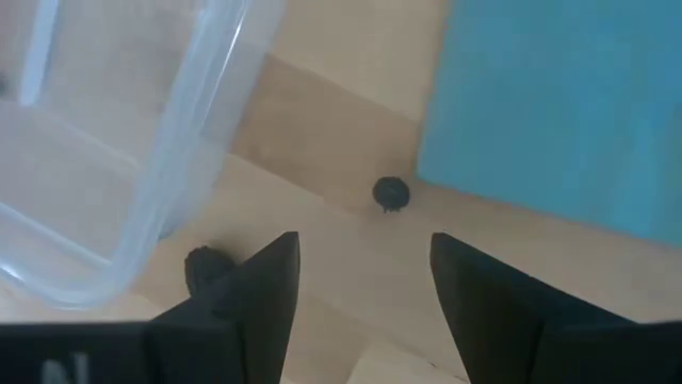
Are my finger tips less than 8 cm off from the tupperware at (118, 140)? Format: JSON

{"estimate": false}

